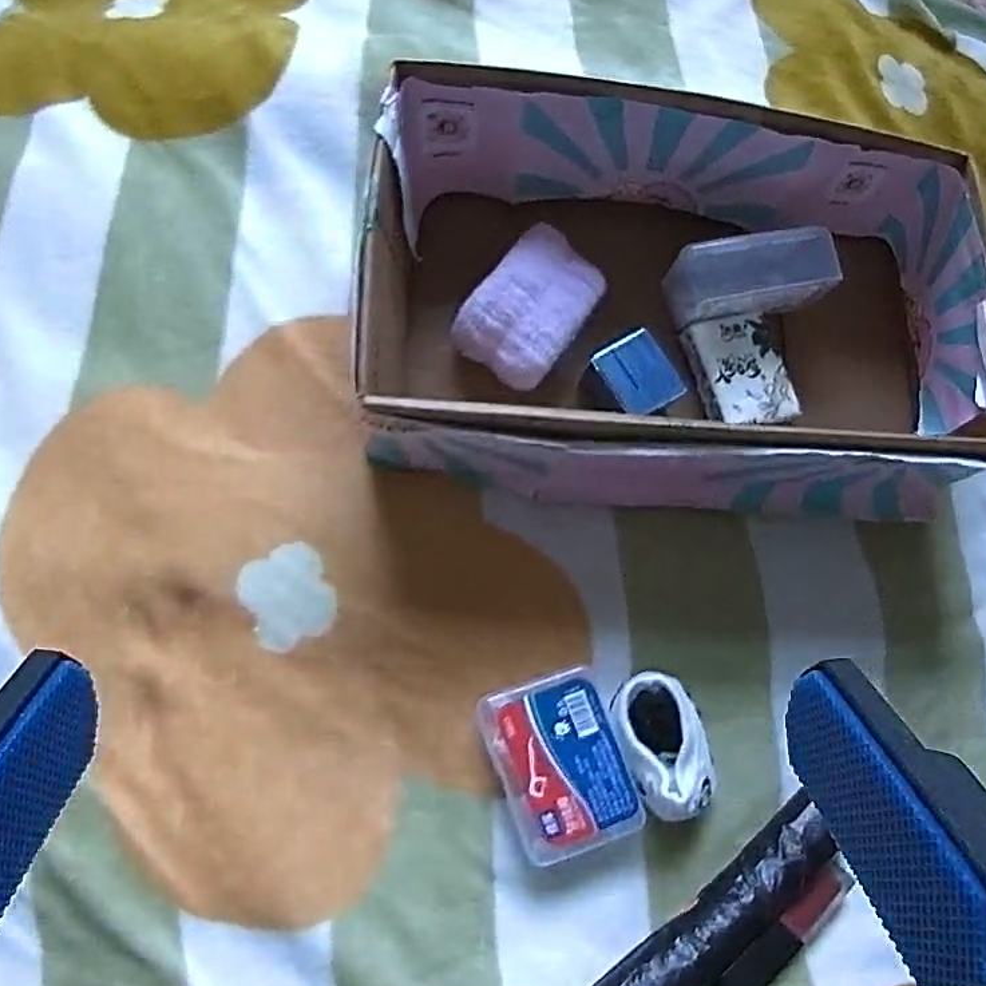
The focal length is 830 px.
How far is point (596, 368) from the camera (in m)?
0.40
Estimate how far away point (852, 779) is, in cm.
8.8
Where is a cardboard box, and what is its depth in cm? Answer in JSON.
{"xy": [909, 373], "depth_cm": 43.2}
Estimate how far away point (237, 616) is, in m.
0.36
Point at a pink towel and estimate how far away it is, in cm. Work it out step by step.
Position in the image: (514, 324)
Edge pixels: (488, 275), (571, 340)
Size in pixels = sqrt((571 - 488)^2 + (340 - 275)^2) = 105 px
True size ≈ 5.2 cm
Distance from the camera = focal length * true size / size in pixels = 830 * 5.2 / 105 = 41.1 cm
